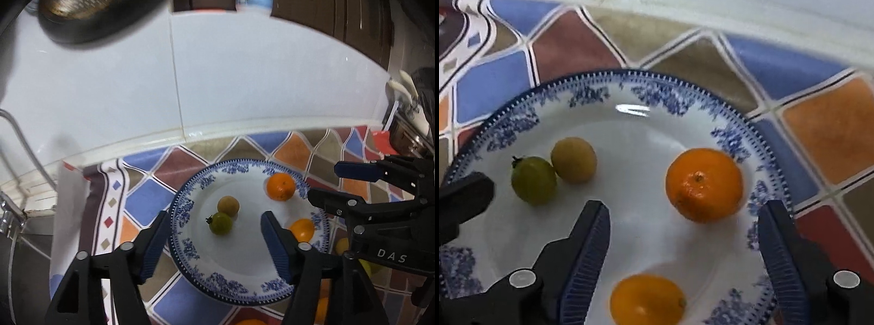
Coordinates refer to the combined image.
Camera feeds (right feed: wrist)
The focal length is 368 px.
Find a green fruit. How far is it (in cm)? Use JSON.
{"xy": [533, 179], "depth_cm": 19.8}
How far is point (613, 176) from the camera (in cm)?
22.3
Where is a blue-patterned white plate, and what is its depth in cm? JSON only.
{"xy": [631, 92], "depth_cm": 25.8}
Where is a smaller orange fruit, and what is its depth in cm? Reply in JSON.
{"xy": [647, 303], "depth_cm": 14.8}
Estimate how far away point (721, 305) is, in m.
0.17
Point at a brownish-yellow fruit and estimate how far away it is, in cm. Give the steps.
Pixel: (573, 159)
Edges: (550, 161), (597, 161)
Span in pixels = 597 - 550 = 47 px
Physical span ≈ 2.8 cm
Distance from the camera = focal length × physical span / span in pixels = 368 × 2.8 / 47 = 21.9 cm
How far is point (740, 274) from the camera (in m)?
0.18
